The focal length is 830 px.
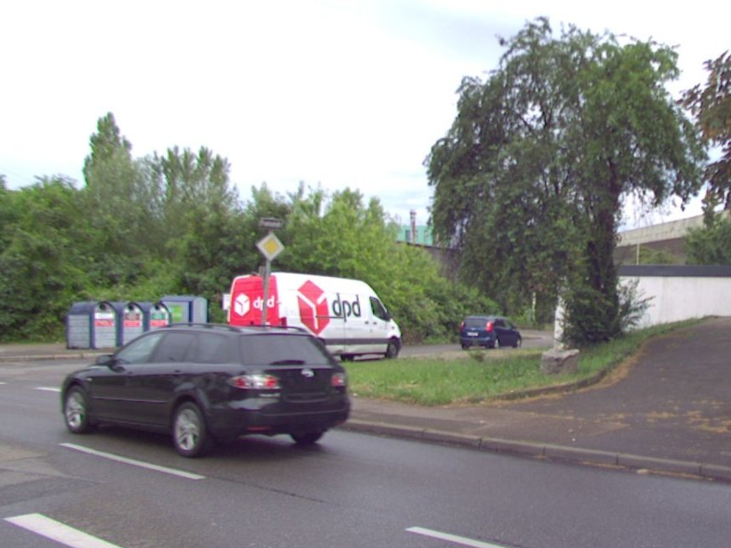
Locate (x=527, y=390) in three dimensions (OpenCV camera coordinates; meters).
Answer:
(2.61, 1.83, 13.12)

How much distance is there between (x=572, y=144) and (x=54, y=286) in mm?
27208

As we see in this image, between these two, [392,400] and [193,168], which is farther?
[193,168]

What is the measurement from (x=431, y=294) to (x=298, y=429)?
39285 millimetres

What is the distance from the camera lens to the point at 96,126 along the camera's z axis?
60.2 metres

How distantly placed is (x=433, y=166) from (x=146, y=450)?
392 inches

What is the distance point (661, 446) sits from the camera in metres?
8.84

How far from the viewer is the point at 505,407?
12.4 meters

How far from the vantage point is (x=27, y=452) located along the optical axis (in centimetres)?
1026

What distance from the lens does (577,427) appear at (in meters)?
10.3

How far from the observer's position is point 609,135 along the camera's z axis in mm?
15882

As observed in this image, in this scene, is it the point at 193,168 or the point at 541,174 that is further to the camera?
the point at 193,168

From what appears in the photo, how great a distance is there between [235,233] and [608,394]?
27.8m

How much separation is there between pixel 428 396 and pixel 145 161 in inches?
1446

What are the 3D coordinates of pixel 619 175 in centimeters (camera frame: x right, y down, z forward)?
(492, -187, 1565)

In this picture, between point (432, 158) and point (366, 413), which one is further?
point (432, 158)

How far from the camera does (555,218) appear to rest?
16.3 meters

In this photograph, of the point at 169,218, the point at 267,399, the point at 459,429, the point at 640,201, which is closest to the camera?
the point at 267,399

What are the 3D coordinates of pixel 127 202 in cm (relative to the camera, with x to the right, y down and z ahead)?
(-1220, -362, 4735)

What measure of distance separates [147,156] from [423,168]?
30.9m

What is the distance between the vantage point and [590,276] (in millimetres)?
18154

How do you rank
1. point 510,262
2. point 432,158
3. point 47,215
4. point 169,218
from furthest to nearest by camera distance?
point 169,218 > point 47,215 > point 432,158 > point 510,262

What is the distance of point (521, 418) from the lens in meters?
11.4
